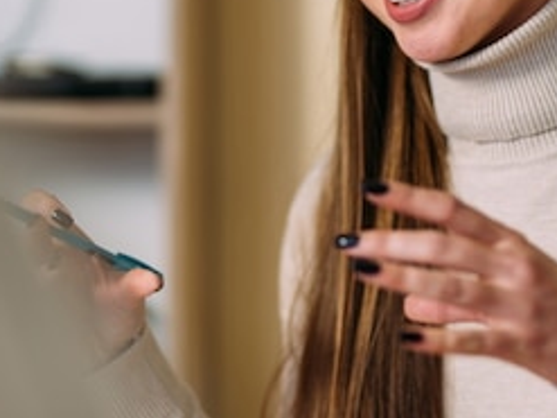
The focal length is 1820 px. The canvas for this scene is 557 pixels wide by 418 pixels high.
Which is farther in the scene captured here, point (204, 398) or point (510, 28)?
point (204, 398)

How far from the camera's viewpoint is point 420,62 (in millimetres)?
769

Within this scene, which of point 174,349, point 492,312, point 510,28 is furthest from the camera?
point 174,349

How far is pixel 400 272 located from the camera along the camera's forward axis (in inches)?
18.2

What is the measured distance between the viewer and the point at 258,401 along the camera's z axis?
181cm

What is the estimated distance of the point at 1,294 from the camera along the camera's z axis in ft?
1.17

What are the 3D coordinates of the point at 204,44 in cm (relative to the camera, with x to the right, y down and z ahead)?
(-7, -16, 182)

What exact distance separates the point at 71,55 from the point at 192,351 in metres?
0.39

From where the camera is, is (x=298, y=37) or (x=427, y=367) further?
(x=298, y=37)

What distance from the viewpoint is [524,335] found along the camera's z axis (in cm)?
50

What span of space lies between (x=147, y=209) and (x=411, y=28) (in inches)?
49.2

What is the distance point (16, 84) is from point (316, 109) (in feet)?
0.98

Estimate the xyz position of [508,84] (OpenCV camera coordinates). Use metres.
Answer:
(0.10, -0.05, 0.76)

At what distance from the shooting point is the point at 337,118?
2.65 ft

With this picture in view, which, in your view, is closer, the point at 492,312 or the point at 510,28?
the point at 492,312

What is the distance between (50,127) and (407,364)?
1167 mm

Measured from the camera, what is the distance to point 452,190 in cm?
81

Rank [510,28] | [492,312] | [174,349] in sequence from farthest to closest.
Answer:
[174,349], [510,28], [492,312]

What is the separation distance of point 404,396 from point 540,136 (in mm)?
129

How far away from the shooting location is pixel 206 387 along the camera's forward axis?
181 cm

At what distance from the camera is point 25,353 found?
36 cm

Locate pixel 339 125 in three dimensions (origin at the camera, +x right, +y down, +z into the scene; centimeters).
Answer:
(3, -4, 81)

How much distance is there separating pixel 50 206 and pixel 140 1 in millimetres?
1263
